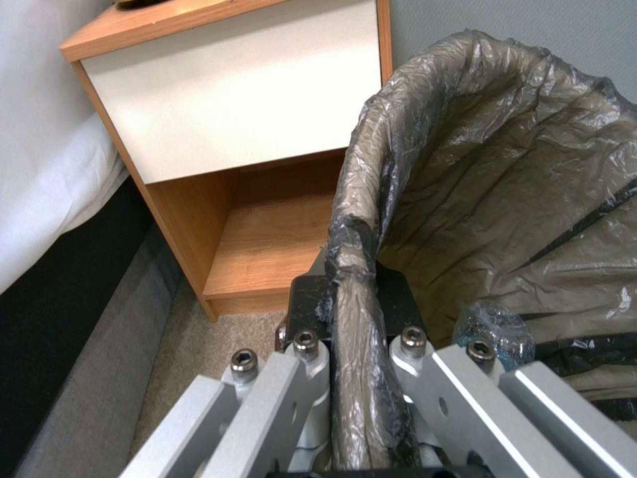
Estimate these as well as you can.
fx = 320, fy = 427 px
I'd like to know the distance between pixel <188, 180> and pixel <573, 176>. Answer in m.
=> 0.587
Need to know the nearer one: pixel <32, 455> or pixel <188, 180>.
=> pixel <32, 455>
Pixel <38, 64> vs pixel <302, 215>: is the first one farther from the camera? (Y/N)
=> N
